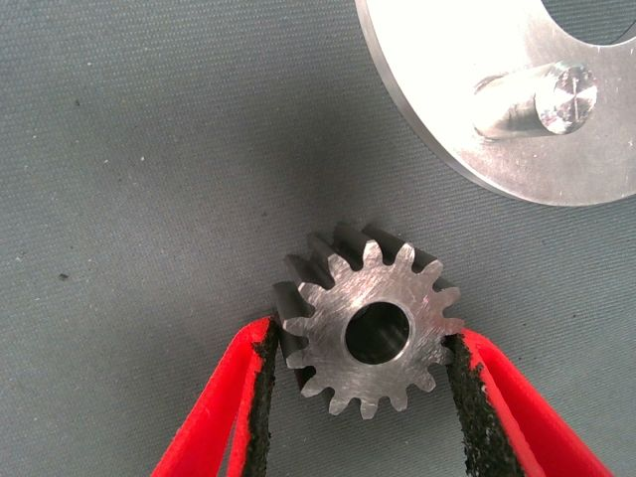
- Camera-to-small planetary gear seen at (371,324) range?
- 9.3 cm
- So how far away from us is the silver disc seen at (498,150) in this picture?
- 9.9 cm
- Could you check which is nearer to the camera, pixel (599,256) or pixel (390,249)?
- pixel (390,249)
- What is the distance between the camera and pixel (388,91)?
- 9.6 cm
